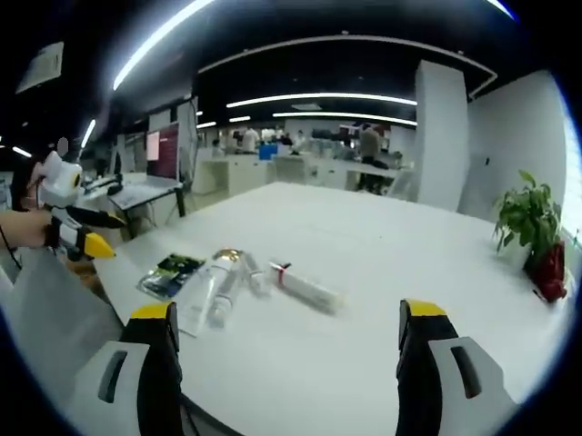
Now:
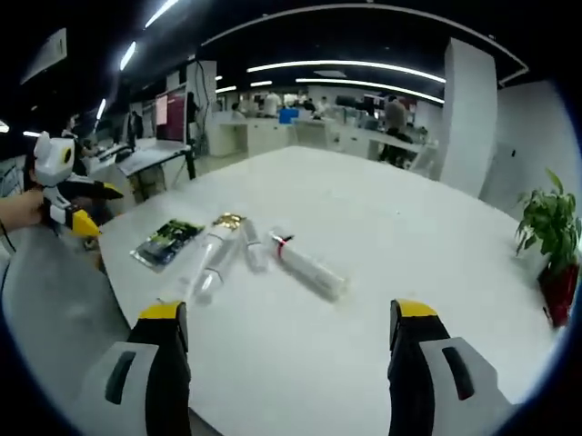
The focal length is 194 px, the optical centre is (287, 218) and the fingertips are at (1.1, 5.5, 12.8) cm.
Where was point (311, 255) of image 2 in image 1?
[309, 279]
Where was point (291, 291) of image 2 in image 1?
[293, 311]
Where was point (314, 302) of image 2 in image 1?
[315, 319]
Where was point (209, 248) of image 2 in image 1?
[214, 279]
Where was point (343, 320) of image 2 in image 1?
[344, 332]
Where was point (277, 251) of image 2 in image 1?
[278, 277]
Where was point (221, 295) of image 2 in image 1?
[231, 320]
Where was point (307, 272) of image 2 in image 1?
[307, 293]
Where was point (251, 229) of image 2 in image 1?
[251, 260]
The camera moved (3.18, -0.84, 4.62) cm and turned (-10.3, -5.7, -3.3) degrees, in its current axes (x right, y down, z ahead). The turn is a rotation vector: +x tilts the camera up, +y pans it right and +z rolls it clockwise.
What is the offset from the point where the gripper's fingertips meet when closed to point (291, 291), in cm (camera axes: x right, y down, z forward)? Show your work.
Match in image 1: (293, 311)
Lens distortion: too large to triangulate
Depth by eye ≈ 28.5 cm
Right of the camera ≈ 0.6 cm
Down from the camera ≈ 11.2 cm
From the fingertips = (right, down, depth) − fingertips = (0.6, 11.2, 28.5) − (1.1, 5.5, 12.8) = (-0.5, 5.7, 15.7) cm
Between the fingers? no
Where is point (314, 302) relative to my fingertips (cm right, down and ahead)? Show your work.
Match in image 1: (315, 319)
Lens distortion: too large to triangulate
Depth by eye ≈ 26.8 cm
Right of the camera ≈ 3.9 cm
Down from the camera ≈ 12.5 cm
From the fingertips = (right, down, depth) − fingertips = (3.9, 12.5, 26.8) − (1.1, 5.5, 12.8) = (2.8, 7.0, 14.0) cm
Between the fingers? no
